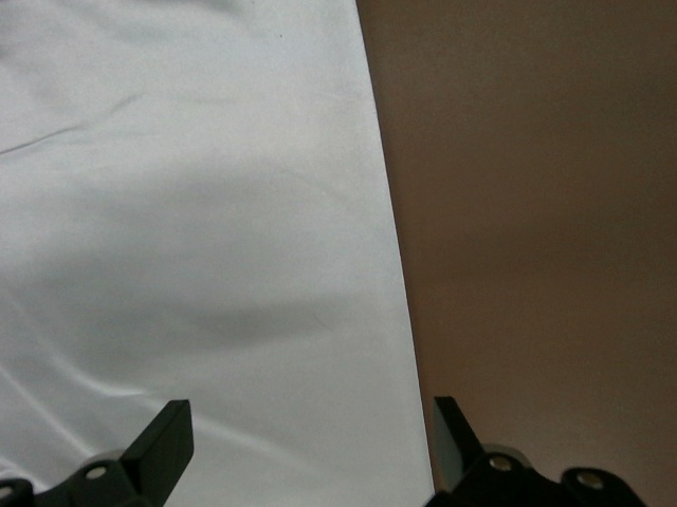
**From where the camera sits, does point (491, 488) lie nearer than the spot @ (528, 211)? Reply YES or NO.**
YES

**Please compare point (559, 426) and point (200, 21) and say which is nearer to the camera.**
point (200, 21)

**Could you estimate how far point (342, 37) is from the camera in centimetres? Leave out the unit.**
25.4

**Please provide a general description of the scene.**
A white, slightly creased cloth covers the left part of the view, and a plain brown surface occupies the right. Two black gripper fingers with visible screws or bolts extend into the view from the bottom edge. No other distinct objects are visible.

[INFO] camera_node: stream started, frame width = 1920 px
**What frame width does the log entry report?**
The log entry reports a frame width of 1920 px.

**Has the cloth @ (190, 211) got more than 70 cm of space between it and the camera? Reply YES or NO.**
NO

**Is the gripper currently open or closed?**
It is open.

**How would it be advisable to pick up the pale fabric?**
Pinch its edge gently and lift slowly.

